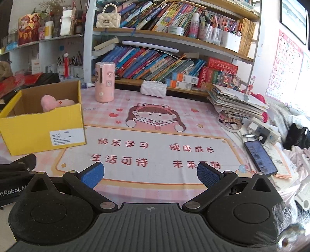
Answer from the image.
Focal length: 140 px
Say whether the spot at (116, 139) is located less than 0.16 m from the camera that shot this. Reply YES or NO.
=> NO
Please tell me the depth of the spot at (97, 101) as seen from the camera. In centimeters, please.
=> 58.7 cm
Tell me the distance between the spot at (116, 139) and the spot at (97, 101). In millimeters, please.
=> 272 mm
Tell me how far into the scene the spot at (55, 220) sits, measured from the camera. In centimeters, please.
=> 4.0 cm
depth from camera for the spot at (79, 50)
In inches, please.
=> 34.7 in
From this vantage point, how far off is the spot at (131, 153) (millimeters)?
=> 357 mm
